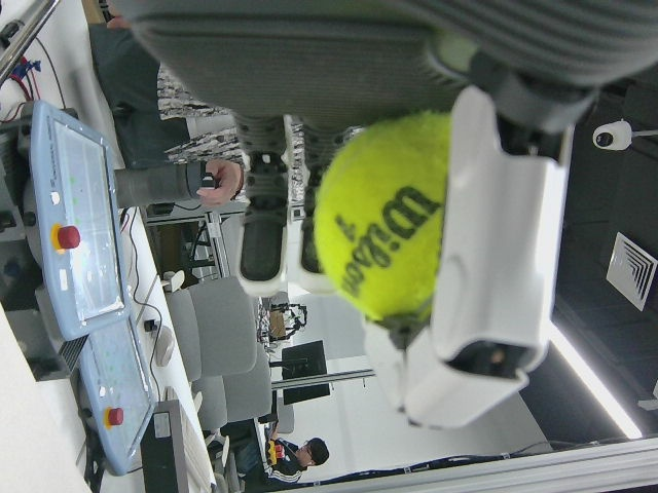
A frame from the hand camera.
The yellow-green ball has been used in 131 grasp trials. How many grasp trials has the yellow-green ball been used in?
131 grasp trials
Quick check: how far is point (283, 250) from point (438, 385) in inches? Leave out the unit.
4.0
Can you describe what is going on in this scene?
A robotic gripper holds a yellow-green Wilson ball close to the camera in a lab or workshop, and the view is turned on its side. Behind it are a table with light blue control panels, grey chairs, and a seated person wearing a dark cap. A white camera and an air vent are mounted on the dark ceiling.
What's the camera's distance to point (3, 324) in inches? Leave out the unit.
18.8
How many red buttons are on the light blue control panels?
Two
What's the 3D distance point (398, 337) to the ball located at (387, 216) in inches? Leave out the unit.
1.0
What distance separates the ball located at (387, 216) from the camera in inches? Leave out the unit.
4.0
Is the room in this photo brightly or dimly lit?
Brightly lit
